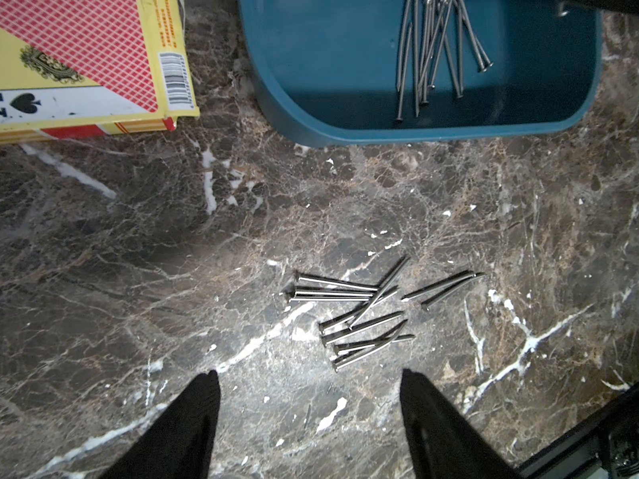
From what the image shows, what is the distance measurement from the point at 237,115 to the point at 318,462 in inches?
9.65

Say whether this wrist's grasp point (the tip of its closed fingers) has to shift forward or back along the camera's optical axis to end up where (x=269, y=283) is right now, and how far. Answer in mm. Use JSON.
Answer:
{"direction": "forward", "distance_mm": 93}

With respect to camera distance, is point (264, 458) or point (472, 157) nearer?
point (264, 458)

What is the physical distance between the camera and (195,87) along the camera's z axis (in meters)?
0.166

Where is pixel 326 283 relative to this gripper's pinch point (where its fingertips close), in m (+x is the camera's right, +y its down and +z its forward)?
(0.007, -0.018, 0.107)

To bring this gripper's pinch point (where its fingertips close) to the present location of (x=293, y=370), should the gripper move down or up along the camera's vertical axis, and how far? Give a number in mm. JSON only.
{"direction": "down", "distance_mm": 41}

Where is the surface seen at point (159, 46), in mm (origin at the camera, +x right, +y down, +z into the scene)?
(-87, -98, 141)

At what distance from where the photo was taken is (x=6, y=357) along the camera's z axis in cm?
14.3

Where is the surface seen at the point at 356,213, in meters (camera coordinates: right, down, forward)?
(0.028, -0.019, 0.208)

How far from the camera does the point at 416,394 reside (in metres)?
0.084

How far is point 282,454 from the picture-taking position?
20.0 cm

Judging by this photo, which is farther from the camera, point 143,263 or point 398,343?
point 398,343

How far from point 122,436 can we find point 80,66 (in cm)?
20.0

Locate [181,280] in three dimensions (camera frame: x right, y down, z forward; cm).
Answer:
(-8.8, 2.4, 17.0)

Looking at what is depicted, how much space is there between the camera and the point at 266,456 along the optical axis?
196 millimetres

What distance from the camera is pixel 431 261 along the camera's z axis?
234mm

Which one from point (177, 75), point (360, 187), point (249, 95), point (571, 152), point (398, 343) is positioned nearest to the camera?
point (177, 75)

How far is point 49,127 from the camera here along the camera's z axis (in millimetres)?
128

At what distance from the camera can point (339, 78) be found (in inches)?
7.65

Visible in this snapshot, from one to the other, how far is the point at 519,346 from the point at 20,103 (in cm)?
40.9

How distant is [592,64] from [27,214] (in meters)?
0.363

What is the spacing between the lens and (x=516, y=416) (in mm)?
280

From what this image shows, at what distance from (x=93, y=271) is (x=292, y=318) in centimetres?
12.5

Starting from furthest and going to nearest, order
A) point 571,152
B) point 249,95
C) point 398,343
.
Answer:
point 571,152, point 398,343, point 249,95

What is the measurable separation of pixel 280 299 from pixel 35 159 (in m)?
0.160

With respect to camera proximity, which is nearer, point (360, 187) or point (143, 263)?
point (143, 263)

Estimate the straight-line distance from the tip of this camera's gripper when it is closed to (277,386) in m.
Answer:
0.115
